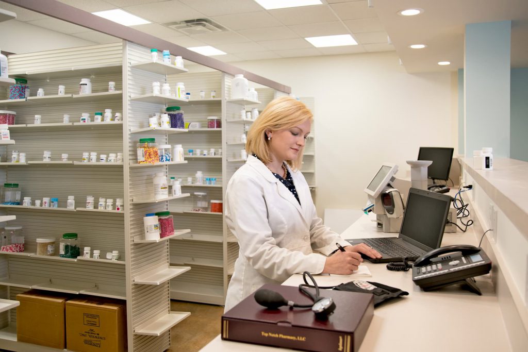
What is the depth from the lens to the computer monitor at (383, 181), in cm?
291.6
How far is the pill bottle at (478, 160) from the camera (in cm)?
245.5
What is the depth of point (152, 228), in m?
3.28
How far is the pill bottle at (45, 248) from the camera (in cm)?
352.3
